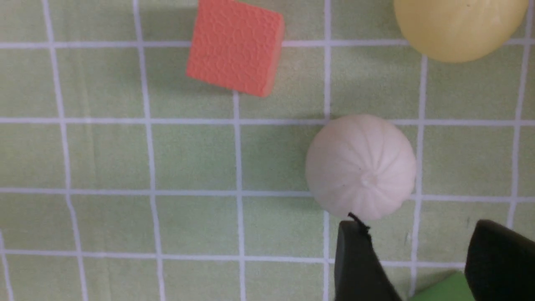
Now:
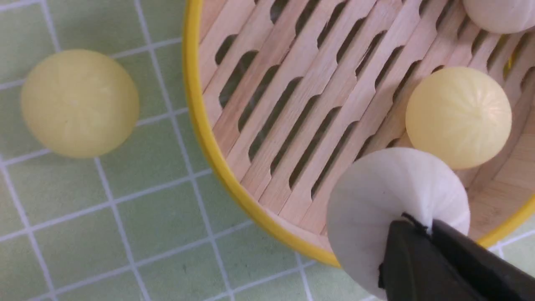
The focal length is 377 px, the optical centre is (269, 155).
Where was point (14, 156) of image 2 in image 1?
[343, 40]
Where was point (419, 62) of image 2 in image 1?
out of view
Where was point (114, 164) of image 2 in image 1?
[441, 80]
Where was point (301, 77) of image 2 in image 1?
out of view
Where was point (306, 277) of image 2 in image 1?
out of view
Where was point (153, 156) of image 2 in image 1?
[487, 83]
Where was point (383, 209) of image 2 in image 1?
moved
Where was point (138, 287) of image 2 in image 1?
[410, 223]
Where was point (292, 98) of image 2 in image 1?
out of view
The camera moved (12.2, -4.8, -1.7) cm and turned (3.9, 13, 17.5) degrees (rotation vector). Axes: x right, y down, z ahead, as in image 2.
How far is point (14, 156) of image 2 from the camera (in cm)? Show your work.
Same point in image 1: (343, 40)
Lens distortion: small
With the camera's turn undone = (343, 40) rotated by (-3.9, -13, -17.5) degrees = (224, 65)
Shift in x = 224 - 14 = 210 px
Pixels from centre = 224 - 269 = -45 px
Depth = (focal length * move right - pixels from centre * move ahead) / shift = (377 * 12.2 - (-45) * (-1.7)) / 210 = (4599.4 - 76.5) / 210 = 4522.9 / 210 = 21.5 cm
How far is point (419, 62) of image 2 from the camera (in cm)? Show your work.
Same point in image 1: out of view, so can't triangulate
Depth ≈ 23.4 cm
